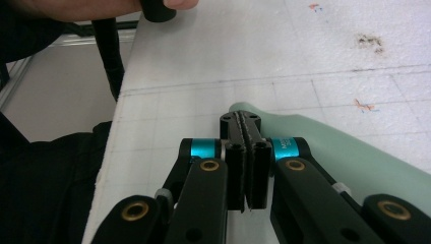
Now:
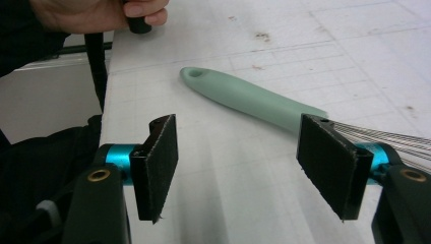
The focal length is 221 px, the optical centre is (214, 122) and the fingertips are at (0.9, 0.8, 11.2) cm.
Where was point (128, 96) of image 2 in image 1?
[143, 139]
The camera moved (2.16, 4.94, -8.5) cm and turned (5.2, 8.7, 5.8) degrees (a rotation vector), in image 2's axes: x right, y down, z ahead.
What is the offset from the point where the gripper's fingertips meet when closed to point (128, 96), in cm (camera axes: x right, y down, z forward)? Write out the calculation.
Same point in image 1: (143, 139)
Lens distortion: small
Corrected for the turn = (143, 139) rotated by (-5.2, -8.7, -5.8) degrees = (106, 171)
Parallax in y = 171 − 96 = 75 px
Pixels from centre = 171 − 122 = 49 px
Depth = (focal length × move down − pixels from centre × move ahead) / parallax = (221 × 4.94 − 49 × (-8.5)) / 75 = (1091.74 − (-416.5)) / 75 = 1508.24 / 75 = 20.1 cm
Right of the camera = (x − centre x) × depth / focal length = (128 − 214) × 20.1 / 221 = -7.8 cm
Down from the camera = (y − centre y) × depth / focal length = (96 − 122) × 20.1 / 221 = -2.4 cm
From the fingertips = (right, down, depth) − fingertips = (-7.8, -2.4, 20.1) − (0.9, 0.8, 11.2) = (-8.7, -3.2, 8.9) cm
Between the fingers? no
